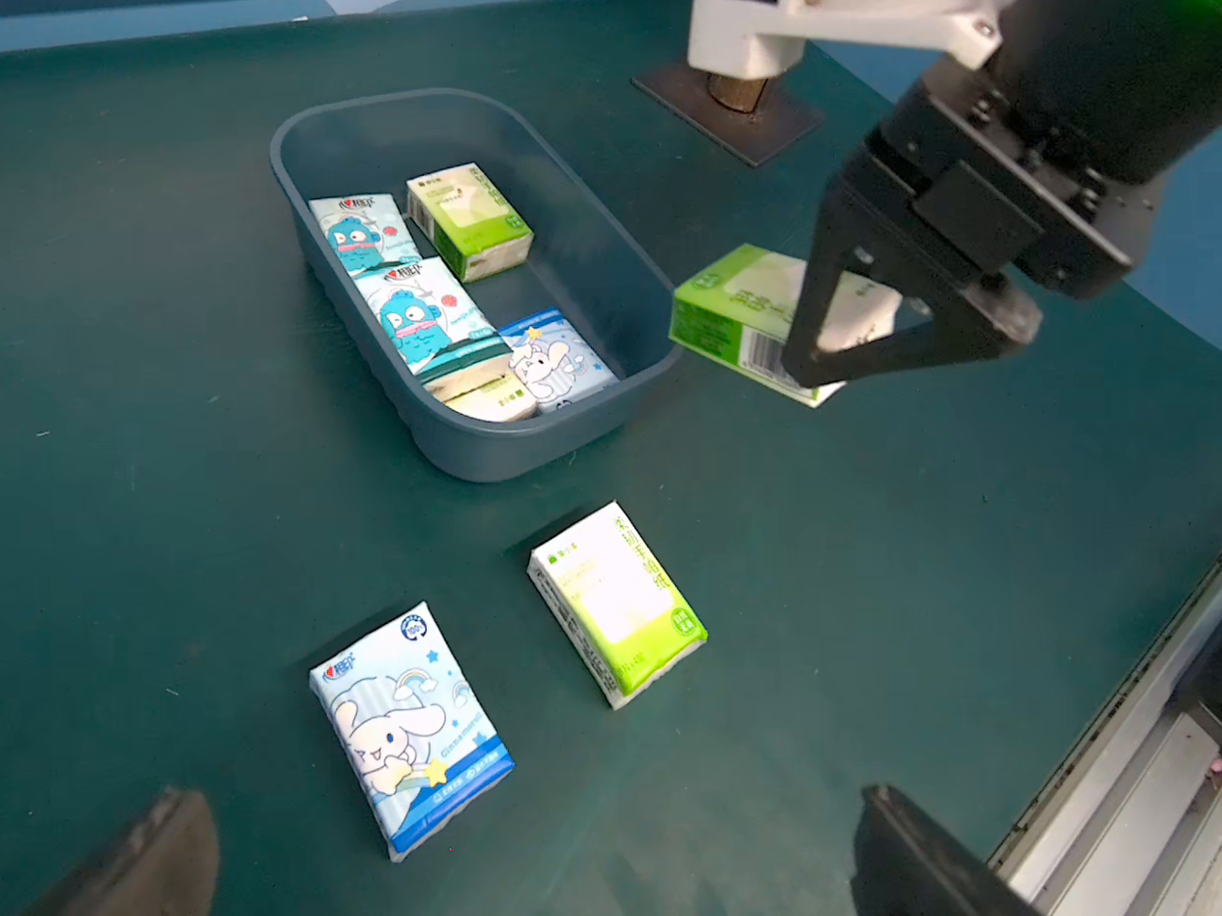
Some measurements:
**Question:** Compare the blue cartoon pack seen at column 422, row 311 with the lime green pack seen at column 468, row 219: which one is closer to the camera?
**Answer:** The blue cartoon pack

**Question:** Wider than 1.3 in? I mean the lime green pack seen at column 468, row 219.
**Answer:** Yes

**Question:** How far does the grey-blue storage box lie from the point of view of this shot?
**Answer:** About 12.4 in

